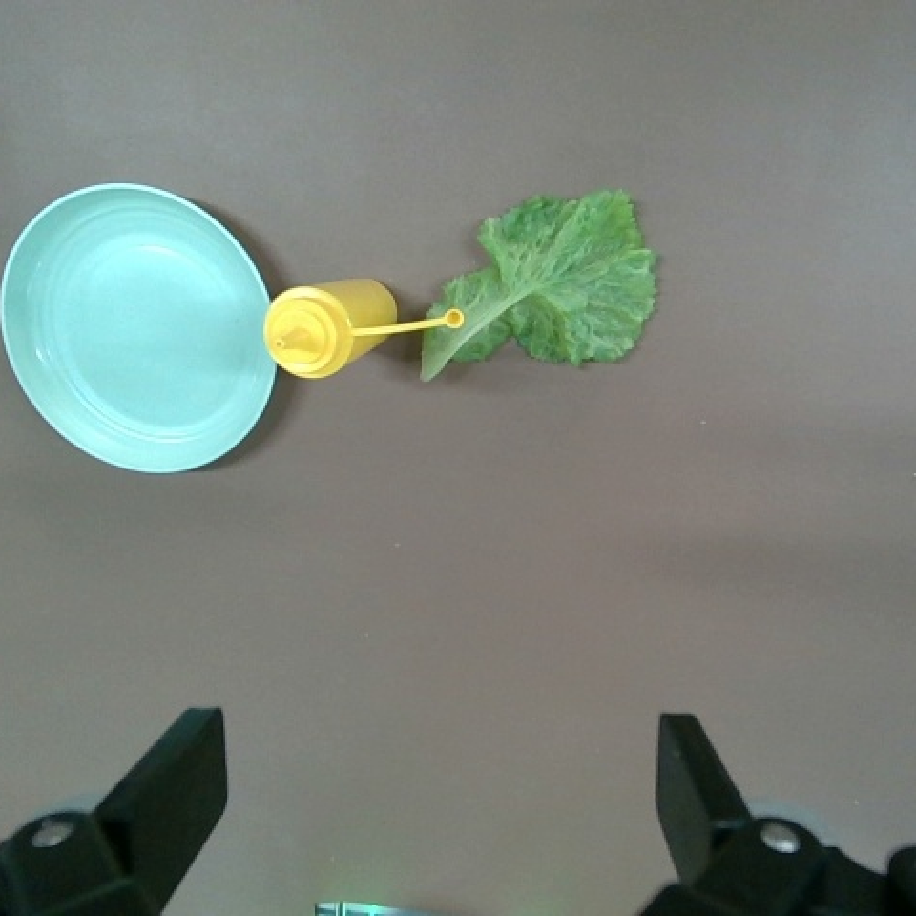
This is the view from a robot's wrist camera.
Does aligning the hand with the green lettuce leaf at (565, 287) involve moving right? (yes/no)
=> Yes
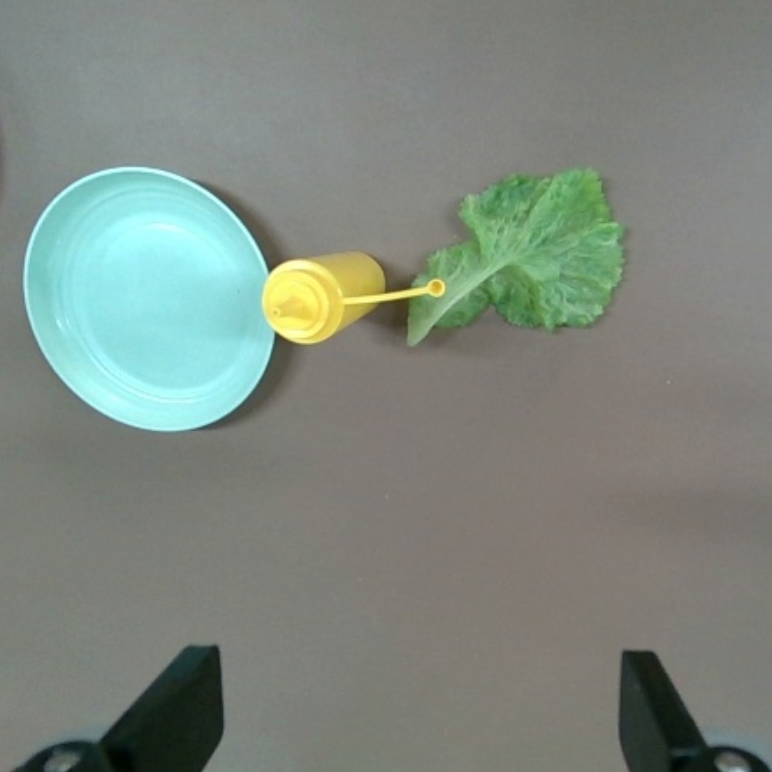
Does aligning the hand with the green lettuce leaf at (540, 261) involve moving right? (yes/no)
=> Yes
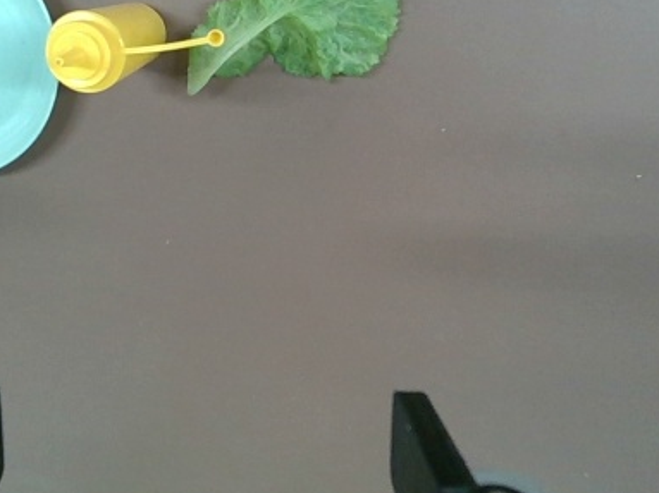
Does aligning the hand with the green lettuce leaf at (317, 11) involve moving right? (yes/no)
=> Yes
